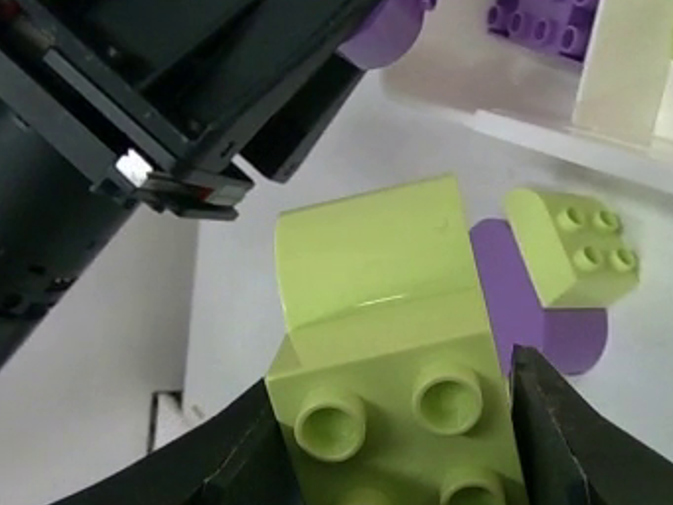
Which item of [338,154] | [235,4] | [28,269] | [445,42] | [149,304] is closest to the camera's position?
[235,4]

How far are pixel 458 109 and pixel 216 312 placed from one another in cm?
43.2

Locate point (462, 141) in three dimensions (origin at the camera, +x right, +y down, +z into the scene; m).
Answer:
(0.059, -0.052, 0.359)

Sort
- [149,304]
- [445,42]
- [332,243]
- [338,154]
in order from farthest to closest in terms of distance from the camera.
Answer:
1. [149,304]
2. [338,154]
3. [445,42]
4. [332,243]

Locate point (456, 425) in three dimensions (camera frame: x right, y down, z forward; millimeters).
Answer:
(17, 24, 105)

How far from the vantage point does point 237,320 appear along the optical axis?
614mm

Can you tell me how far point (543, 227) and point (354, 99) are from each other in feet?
0.72

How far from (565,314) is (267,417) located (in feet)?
0.59

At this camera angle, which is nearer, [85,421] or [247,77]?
[247,77]

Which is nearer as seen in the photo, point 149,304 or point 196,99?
point 196,99

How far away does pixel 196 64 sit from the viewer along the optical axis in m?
0.22

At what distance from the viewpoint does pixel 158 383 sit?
2.638 ft

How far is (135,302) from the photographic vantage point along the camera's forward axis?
0.78m

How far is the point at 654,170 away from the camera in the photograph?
0.18 meters

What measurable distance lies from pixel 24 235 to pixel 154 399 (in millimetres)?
588

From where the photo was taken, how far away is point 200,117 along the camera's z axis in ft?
0.72

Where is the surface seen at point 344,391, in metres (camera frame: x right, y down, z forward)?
(0.001, 0.019, 0.108)

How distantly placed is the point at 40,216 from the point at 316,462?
0.15 m

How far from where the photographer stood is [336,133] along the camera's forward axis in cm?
47.6

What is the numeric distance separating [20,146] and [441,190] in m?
0.14

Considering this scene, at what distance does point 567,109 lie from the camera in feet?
0.96

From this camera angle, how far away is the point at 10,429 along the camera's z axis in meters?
0.76

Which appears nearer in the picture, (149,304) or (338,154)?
(338,154)
